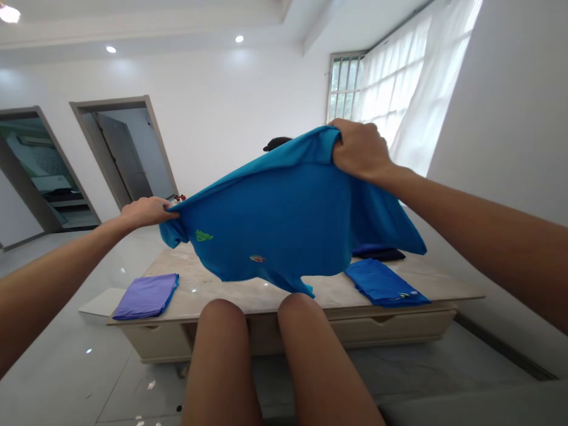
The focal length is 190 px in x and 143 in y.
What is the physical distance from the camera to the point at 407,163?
2140 millimetres

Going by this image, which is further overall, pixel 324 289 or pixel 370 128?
pixel 324 289

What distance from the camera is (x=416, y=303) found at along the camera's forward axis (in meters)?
0.750

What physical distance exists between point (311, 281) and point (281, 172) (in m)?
0.675

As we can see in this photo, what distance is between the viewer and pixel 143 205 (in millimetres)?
329

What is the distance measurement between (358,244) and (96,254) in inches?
19.65

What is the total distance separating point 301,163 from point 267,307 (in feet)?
2.122

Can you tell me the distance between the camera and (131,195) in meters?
2.740

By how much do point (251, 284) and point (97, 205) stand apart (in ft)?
11.210

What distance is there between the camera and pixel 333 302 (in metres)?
0.726

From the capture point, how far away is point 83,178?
215.7 cm

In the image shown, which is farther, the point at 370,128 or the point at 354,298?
the point at 354,298

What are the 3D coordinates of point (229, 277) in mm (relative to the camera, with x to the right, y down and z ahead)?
(-182, 286, 607)

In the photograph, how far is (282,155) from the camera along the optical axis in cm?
33.9

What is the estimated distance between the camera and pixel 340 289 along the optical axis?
2.586 ft

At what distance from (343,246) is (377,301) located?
454mm

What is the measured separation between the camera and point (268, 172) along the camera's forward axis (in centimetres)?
36.1

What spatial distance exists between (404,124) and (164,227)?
2.384 m

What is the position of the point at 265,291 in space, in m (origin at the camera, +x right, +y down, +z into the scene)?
(-0.074, 0.405, 0.740)

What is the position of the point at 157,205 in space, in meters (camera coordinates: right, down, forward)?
(-0.265, -0.021, 0.355)
